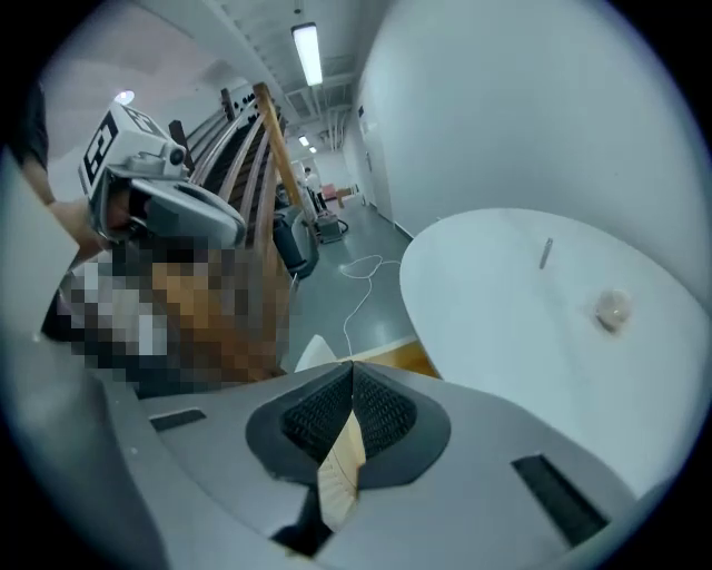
**Between pixel (381, 341) and pixel (419, 241), how far is it (meters)? Number only.**
0.87

**When you look at this photo, can you tell me which of the two, pixel (295, 180) or pixel (299, 159), is positioned farther away from the camera that took it?**
pixel (299, 159)

**When you look at this photo, can you tell me which of the two, pixel (397, 136) or pixel (354, 244), is positioned farther away from the camera that took it?**
pixel (354, 244)

